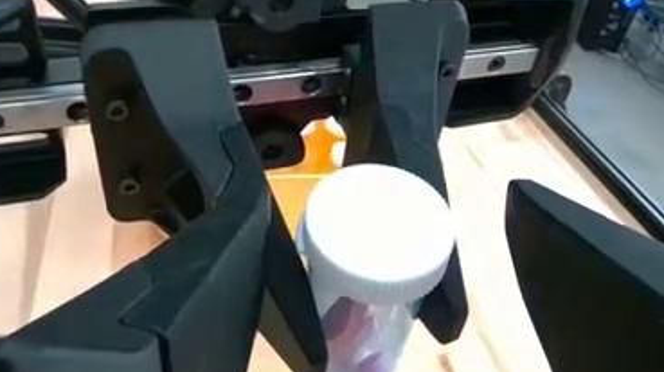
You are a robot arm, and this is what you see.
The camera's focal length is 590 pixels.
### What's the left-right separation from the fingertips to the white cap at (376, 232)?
Estimate: 0.005 metres to the left.

